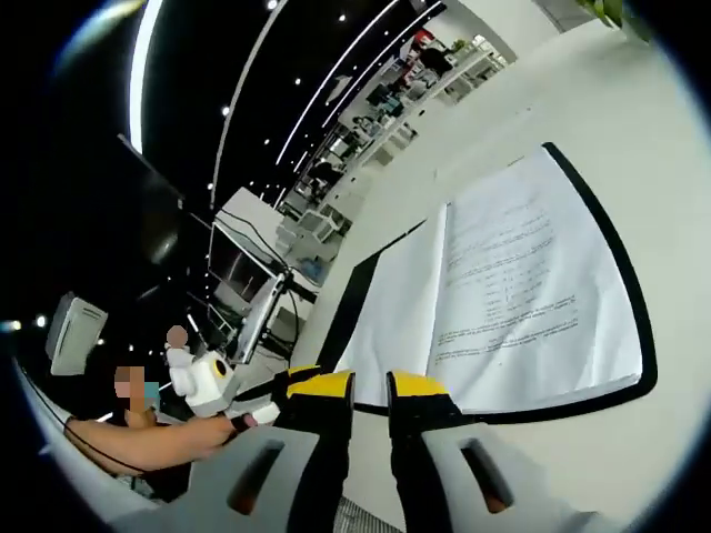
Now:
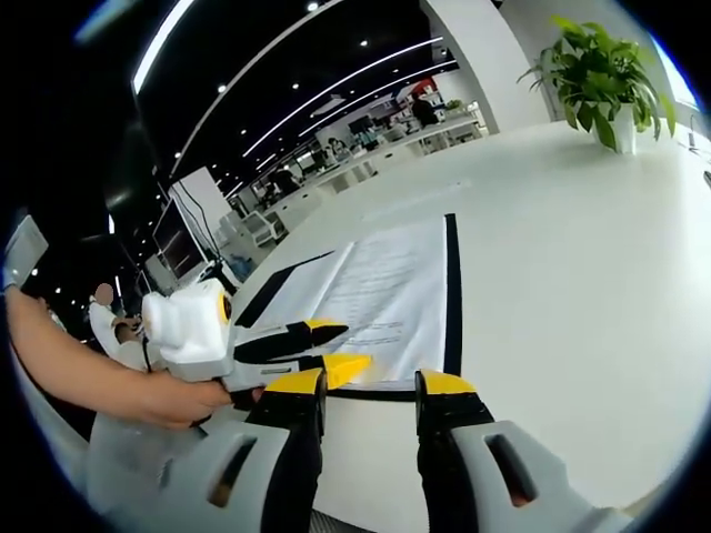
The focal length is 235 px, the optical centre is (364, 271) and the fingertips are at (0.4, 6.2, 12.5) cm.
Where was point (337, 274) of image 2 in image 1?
[445, 249]
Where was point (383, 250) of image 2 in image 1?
[493, 203]
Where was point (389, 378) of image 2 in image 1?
[585, 383]
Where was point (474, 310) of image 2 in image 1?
[646, 261]
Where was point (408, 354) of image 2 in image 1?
[600, 345]
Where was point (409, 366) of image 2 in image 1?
[608, 363]
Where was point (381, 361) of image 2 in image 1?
[563, 361]
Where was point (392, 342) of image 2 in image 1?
[569, 329]
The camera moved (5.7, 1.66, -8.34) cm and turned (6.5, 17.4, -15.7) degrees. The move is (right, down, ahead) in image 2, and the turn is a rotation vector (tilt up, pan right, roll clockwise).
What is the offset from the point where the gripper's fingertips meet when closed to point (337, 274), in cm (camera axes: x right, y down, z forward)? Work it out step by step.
Match in image 1: (445, 249)
Lens distortion: too large to triangulate
Depth by eye ≈ 38.4 cm
Right of the camera = (x - centre x) * depth / focal length = (337 - 364) * 38.4 / 235 = -4.4 cm
Down from the camera = (y - centre y) * depth / focal length = (274 - 271) * 38.4 / 235 = 0.5 cm
From the fingertips = (right, down, depth) - fingertips = (-4.4, 0.5, 38.4) - (0.4, 6.2, 12.5) = (-4.8, -5.7, 25.9) cm
Is that point where the fingertips would close? no
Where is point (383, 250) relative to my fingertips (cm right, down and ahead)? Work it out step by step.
Match in image 1: (493, 203)
Lens distortion: too large to triangulate
Depth by eye ≈ 37.4 cm
Right of the camera = (x - centre x) * depth / focal length = (383 - 364) * 37.4 / 235 = 3.0 cm
Down from the camera = (y - centre y) * depth / focal length = (250 - 271) * 37.4 / 235 = -3.3 cm
From the fingertips = (right, down, depth) - fingertips = (3.0, -3.3, 37.4) - (0.4, 6.2, 12.5) = (2.6, -9.5, 24.9) cm
Is that point where the fingertips would close? no
